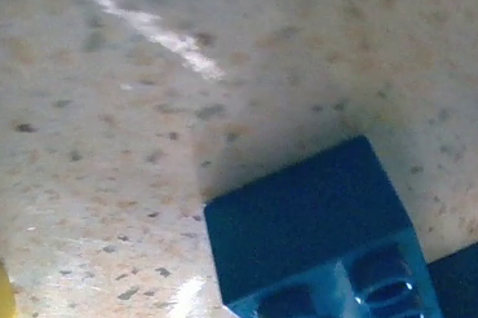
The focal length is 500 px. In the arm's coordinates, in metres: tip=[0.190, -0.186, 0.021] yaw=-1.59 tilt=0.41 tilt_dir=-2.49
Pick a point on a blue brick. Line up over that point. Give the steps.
Blue brick: pixel (306, 242)
Going straight down, the gripper lands at: (254, 296)
Error right in the picture: about 0.008 m
Error up in the picture: about 0.020 m
Picture right, in the arm's axes = (cos(yaw), sin(yaw)) = (cos(-1.59), sin(-1.59)) = (-0.019, -1.000)
Picture up, in the arm's axes = (-sin(yaw), cos(yaw)) = (1.000, -0.019)
Move = error right * picture right + error up * picture up = 0.008 * (-0.019, -1.000) + 0.020 * (1.000, -0.019) = (0.020, -0.008) m
Target = tip + move = (0.190, -0.186) + (0.020, -0.008) = (0.210, -0.194) m
Distance to move = sqrt(0.020^2 + (-0.008)^2) = 0.022 m
Lined up before the move (within 0.02 m)? 0.022 >= 0.02, so no
